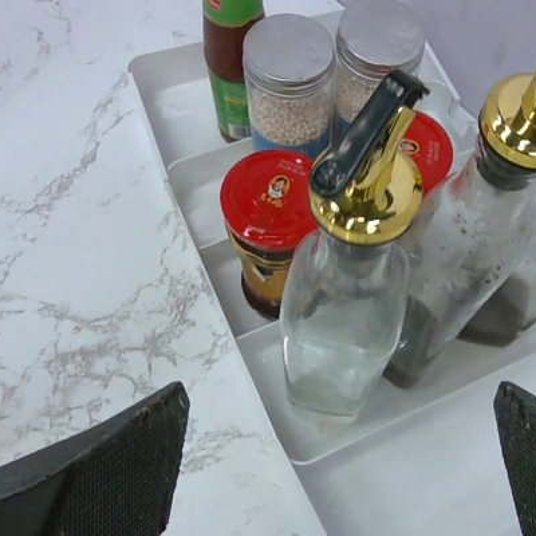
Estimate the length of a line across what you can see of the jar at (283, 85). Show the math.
Actual size ≈ 5.5 cm
Edge pixels: (247, 85), (332, 85)
Size in the image = 332 - 247 = 85 px
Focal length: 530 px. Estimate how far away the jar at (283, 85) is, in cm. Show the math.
Depth = focal length × actual size / size in the image = 530 × 5.5 / 85 = 34.3 cm
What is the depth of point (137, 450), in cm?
11.3
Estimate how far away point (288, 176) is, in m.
0.306
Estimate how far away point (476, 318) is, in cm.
38.4
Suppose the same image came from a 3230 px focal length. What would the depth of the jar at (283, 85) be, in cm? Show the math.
Depth = focal length × actual size / size in the image = 3230 × 5.5 / 85 = 209.0 cm
